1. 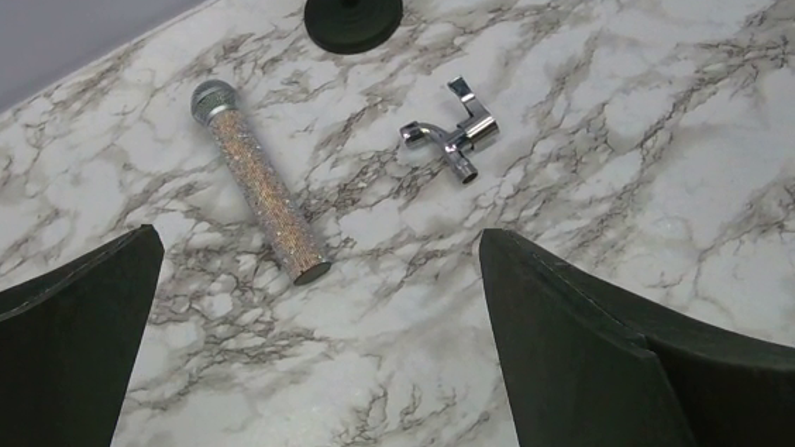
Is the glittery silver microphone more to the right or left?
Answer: left
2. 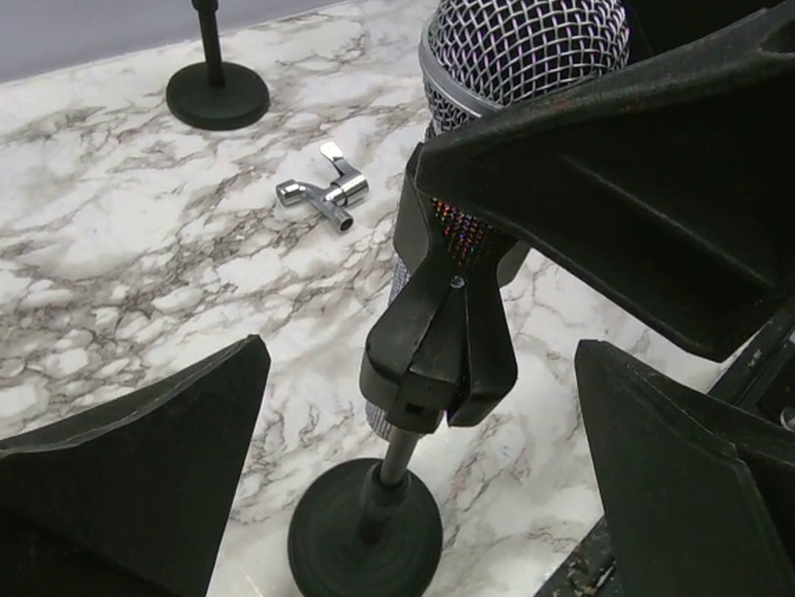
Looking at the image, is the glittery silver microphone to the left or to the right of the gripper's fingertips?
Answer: right
